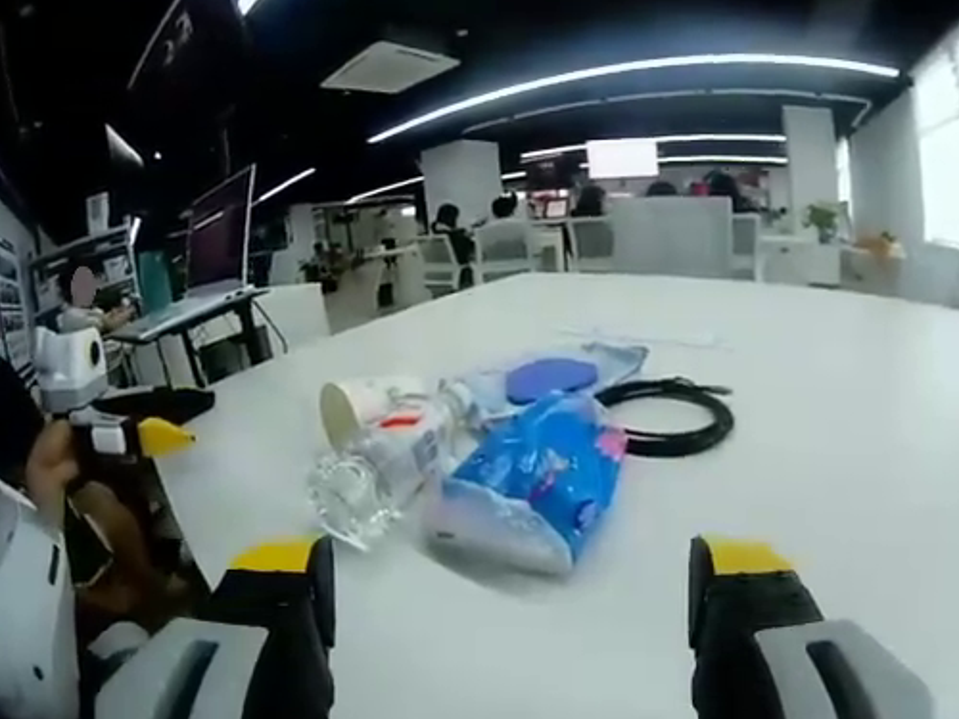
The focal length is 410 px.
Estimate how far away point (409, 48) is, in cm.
263.9
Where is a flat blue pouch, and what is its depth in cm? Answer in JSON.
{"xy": [561, 372], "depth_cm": 44.3}
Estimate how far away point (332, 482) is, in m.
0.231
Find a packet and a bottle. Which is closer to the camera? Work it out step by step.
Packet: pixel (526, 486), depth ≈ 20.8 cm
Bottle: pixel (376, 470), depth ≈ 24.9 cm
Compare the depths: 20.8 < 24.9
Closer: packet
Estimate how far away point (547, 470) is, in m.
0.216
